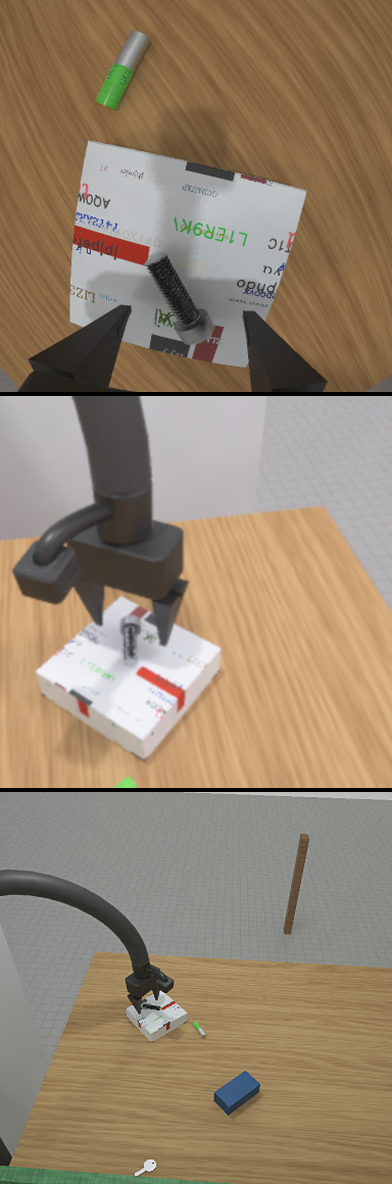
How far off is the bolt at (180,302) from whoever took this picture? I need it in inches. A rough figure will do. 5 inches.
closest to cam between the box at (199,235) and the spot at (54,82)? The box at (199,235).
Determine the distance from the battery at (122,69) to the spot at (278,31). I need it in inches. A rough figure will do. 4 inches.
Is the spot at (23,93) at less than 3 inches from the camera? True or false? False.
